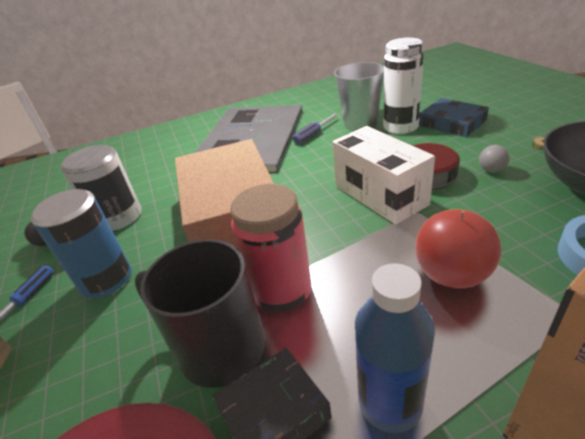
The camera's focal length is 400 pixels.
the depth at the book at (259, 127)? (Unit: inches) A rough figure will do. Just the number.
31
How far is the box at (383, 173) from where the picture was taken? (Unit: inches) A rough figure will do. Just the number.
20
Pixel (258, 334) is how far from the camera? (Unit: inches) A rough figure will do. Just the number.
15
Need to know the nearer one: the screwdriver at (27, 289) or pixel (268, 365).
pixel (268, 365)
